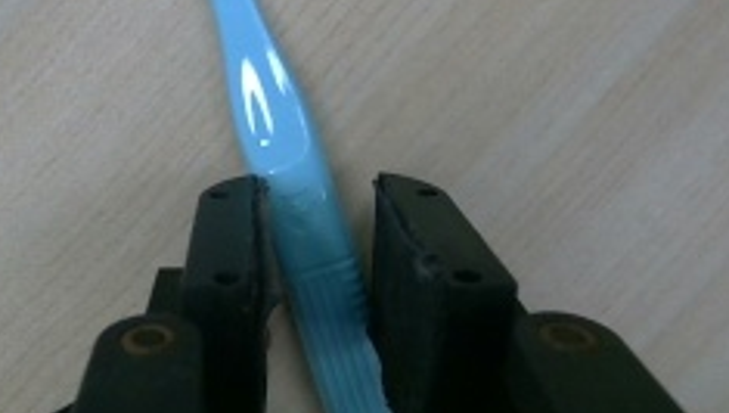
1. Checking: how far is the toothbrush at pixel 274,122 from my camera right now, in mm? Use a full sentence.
From the lens, the toothbrush at pixel 274,122 is about 110 millimetres away.
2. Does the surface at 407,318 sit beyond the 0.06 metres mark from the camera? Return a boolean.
True
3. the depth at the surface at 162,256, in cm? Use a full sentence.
Along the camera's viewing axis, the surface at 162,256 is 11.2 centimetres out.
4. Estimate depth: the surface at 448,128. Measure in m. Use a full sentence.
The distance between the lens and the surface at 448,128 is 0.117 metres.
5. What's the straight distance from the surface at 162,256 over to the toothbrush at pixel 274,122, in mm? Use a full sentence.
A string stretched from the surface at 162,256 to the toothbrush at pixel 274,122 would measure 30 millimetres.
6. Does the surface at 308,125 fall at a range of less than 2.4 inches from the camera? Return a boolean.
False
